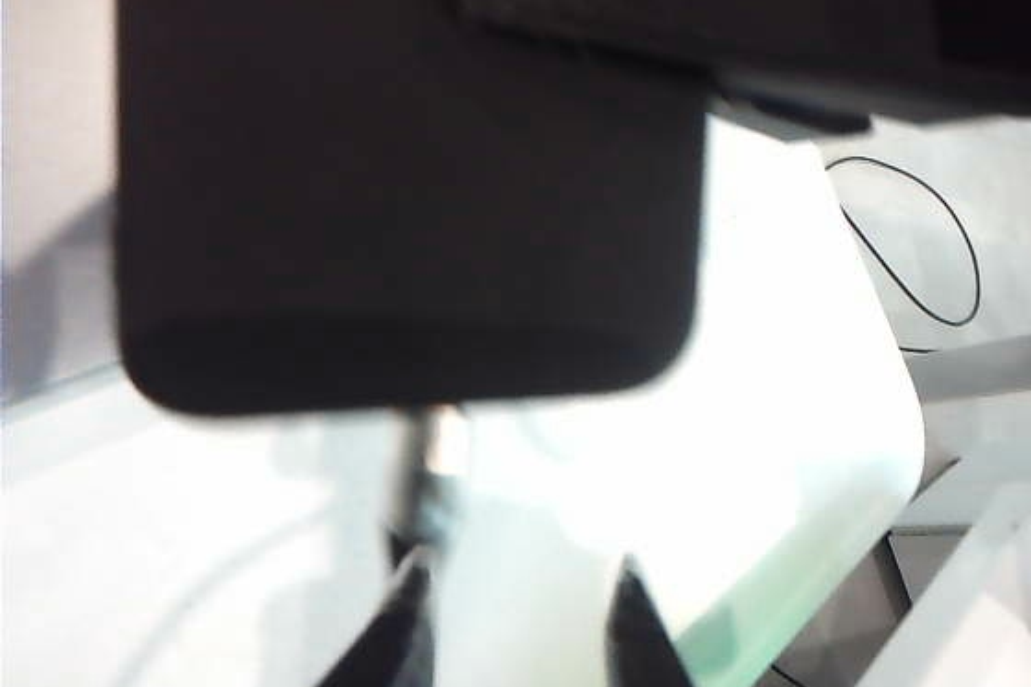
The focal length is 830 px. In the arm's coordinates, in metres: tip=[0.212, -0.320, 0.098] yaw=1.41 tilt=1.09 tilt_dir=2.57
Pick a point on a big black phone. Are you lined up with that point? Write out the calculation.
Big black phone: at (407, 94)
Spot straight below the gripper: (182, 619)
Gap right in the picture ≈ -0.022 m (measured in the arm's xy plane; from this camera angle, the point appears right of the landing spot)
Gap up in the picture ≈ 0.059 m
Picture right, in the arm's axes = (cos(yaw), sin(yaw)) = (cos(1.41), sin(1.41)) = (0.160, 0.987)
Picture up, in the arm's axes = (-sin(yaw), cos(yaw)) = (-0.987, 0.160)
Move = gap right · picture right + gap up · picture up = -0.022 · (0.160, 0.987) + 0.059 · (-0.987, 0.160) = (-0.062, -0.012) m
Goal = tip + move = (0.212, -0.320) + (-0.062, -0.012) = (0.150, -0.332) m
Length of the move = √((-0.062)² + (-0.012)²) = 0.063 m
Lined up (within 0.02 m)? 0.063 ≥ 0.02, so no
